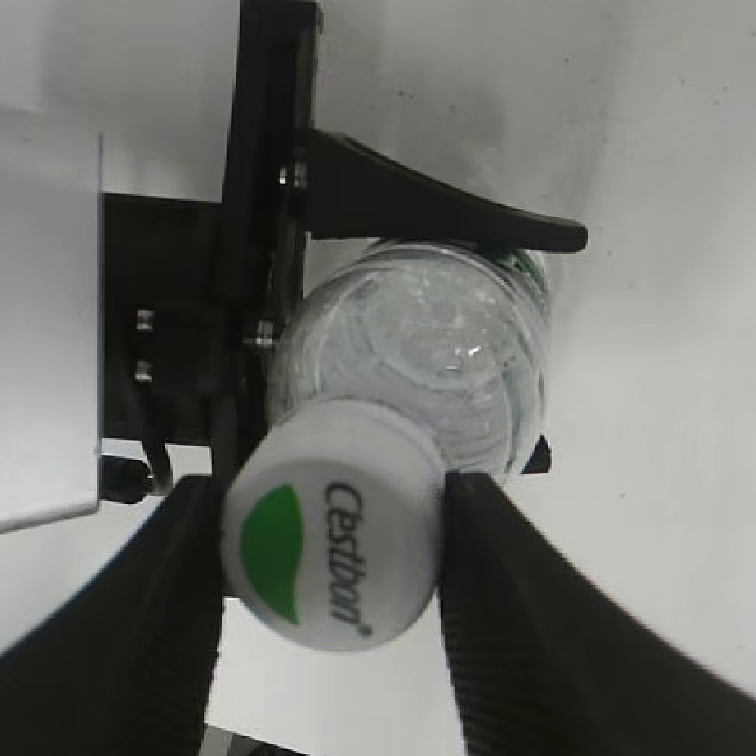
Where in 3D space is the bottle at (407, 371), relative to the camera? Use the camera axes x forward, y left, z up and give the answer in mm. (145, -12, -1)
